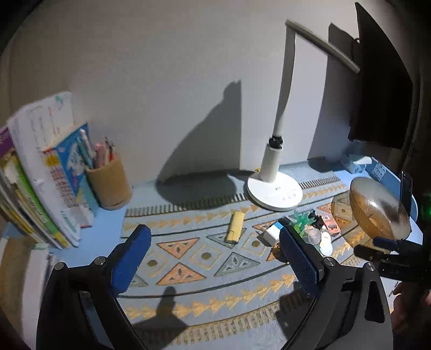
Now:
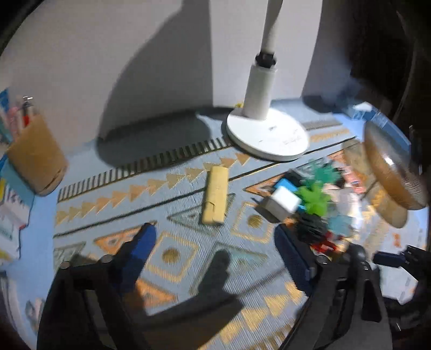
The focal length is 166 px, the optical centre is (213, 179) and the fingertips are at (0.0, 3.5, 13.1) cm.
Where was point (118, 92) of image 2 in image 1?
[177, 153]
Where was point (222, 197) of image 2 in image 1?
[239, 229]
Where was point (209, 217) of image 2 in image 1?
[230, 238]
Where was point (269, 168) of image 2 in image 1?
[270, 215]
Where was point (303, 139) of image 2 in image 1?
[298, 196]
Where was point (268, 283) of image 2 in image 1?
[259, 277]
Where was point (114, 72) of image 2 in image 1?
[176, 140]
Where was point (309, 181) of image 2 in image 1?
[294, 223]
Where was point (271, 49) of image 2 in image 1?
[279, 134]
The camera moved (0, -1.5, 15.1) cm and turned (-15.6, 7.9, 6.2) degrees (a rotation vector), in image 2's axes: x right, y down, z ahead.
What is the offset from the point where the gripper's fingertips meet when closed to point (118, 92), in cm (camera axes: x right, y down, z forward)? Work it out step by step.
In image 1: (177, 153)
Lens distortion: too large to triangulate
Estimated depth ≈ 21.7 cm
Right of the camera ≈ -16.0 cm
Down from the camera ≈ -14.8 cm
From the fingertips = (right, down, depth) - fingertips = (-16.0, -14.8, 21.7) - (0.0, 3.5, 13.1) = (-16.0, -18.3, 8.6) cm
Between the fingers? no
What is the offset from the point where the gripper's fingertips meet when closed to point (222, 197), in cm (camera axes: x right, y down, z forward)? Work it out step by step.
In image 1: (239, 229)
Lens distortion: too large to triangulate
Estimated depth ≈ 18.8 cm
Right of the camera = (x - centre x) × depth / focal length = (222 - 213) × 18.8 / 166 = 1.0 cm
Down from the camera = (y - centre y) × depth / focal length = (197 - 179) × 18.8 / 166 = 2.0 cm
From the fingertips = (right, down, depth) - fingertips = (1.0, 2.0, 18.8) - (0.0, 3.5, 13.1) = (1.0, -1.5, 5.7) cm
Between the fingers? no
